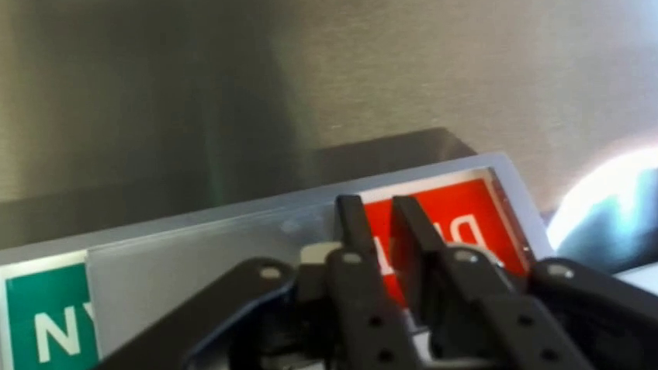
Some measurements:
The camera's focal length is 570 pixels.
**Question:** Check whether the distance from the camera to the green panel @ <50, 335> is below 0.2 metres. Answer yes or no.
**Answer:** yes

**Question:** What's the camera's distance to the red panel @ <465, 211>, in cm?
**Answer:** That's 19.9 centimetres.

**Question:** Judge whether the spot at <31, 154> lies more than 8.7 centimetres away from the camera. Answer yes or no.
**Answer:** yes

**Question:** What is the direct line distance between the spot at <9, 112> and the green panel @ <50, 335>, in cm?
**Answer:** About 7.7 centimetres.

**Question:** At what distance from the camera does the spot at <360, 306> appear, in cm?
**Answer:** The depth is 10.4 centimetres.

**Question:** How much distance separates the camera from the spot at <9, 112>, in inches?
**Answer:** That's 7.0 inches.

